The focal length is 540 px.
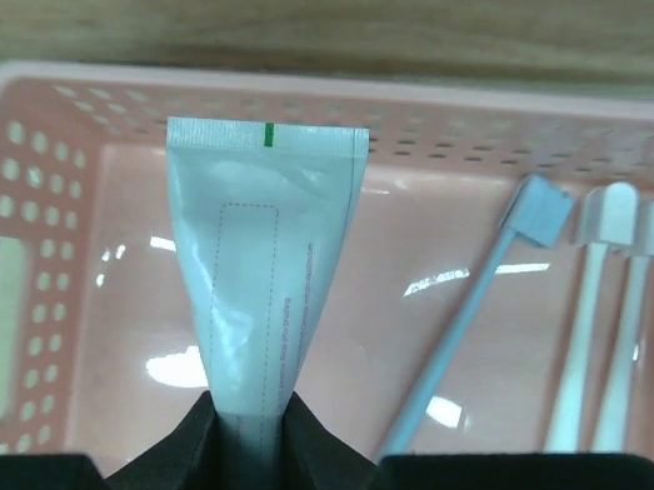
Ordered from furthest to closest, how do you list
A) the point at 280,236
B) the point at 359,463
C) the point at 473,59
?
the point at 473,59 > the point at 280,236 > the point at 359,463

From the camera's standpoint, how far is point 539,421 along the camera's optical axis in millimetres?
253

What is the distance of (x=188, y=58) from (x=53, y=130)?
0.08 m

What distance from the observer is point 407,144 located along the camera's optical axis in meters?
0.23

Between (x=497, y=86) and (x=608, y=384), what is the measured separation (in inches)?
5.60

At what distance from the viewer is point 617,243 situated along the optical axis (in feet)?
0.79

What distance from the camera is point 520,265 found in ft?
0.85

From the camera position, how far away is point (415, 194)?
0.26 meters

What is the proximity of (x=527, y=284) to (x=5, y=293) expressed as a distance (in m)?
0.23

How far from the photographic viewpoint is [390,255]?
0.854 feet

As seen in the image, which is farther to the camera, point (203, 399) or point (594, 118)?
point (594, 118)

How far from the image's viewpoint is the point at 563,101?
0.18 m

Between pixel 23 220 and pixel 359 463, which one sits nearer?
pixel 359 463

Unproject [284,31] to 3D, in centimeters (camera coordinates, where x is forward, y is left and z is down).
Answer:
(26.0, 2.1, -10.1)

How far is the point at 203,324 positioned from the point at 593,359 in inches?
7.82

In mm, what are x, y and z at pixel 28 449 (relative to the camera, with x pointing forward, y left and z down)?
(227, 135, 93)

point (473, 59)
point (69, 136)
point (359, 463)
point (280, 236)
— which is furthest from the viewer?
point (473, 59)

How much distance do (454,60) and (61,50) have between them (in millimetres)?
193

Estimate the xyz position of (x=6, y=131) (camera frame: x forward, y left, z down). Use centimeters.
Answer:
(19.6, 12.3, -4.4)

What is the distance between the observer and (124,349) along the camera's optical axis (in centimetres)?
26.2

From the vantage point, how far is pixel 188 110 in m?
0.21

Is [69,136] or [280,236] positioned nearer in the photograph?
[280,236]

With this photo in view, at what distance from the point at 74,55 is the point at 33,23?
2.9cm
